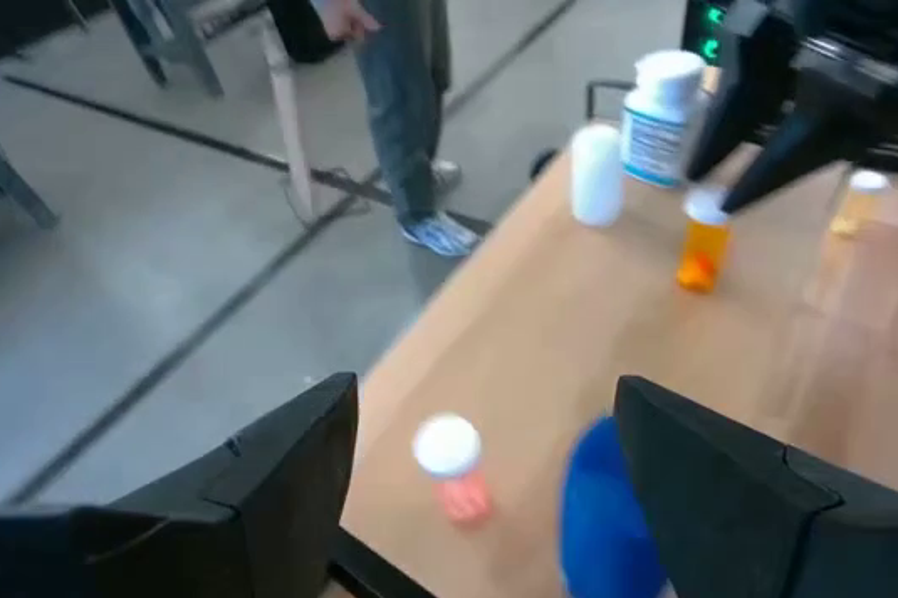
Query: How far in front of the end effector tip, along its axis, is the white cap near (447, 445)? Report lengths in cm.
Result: 9
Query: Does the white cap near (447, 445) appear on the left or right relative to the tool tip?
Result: left
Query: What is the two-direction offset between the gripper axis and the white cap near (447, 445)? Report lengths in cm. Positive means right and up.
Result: [-1, -7]
